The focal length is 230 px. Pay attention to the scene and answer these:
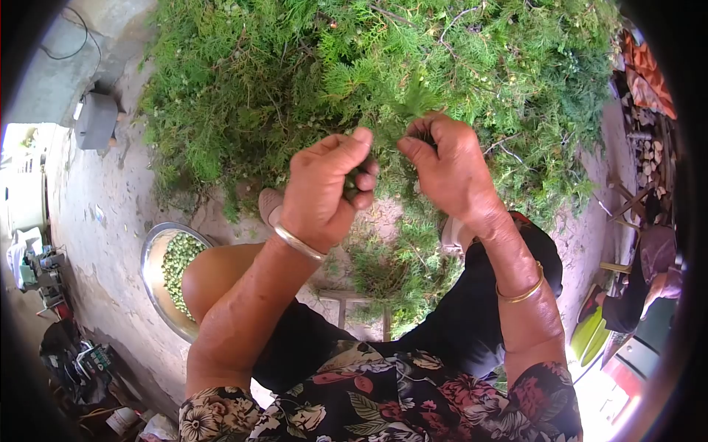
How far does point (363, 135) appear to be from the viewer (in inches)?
7.43

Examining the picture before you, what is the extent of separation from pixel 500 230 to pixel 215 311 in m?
0.288

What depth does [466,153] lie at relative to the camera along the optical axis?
155 mm

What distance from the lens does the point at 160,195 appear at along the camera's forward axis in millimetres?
686

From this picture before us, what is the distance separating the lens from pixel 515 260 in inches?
6.36

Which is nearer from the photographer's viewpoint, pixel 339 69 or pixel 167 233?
pixel 339 69

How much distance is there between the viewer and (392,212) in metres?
0.646

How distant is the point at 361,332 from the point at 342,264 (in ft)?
0.847

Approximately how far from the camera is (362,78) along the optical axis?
39.1cm

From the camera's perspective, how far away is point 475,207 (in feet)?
0.527

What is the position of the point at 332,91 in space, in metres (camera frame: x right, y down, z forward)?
(-0.024, -0.240, 0.408)

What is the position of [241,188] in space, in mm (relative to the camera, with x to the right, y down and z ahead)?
(-327, -76, 668)

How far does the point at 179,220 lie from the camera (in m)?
0.697

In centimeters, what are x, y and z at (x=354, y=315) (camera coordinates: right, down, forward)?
(3.4, 33.3, 68.1)

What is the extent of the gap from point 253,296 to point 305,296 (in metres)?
0.547

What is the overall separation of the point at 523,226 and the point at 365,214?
1.449 feet

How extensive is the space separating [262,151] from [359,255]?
42.6cm

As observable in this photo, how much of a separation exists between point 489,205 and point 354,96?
1.356 ft

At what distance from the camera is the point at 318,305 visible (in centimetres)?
68.9
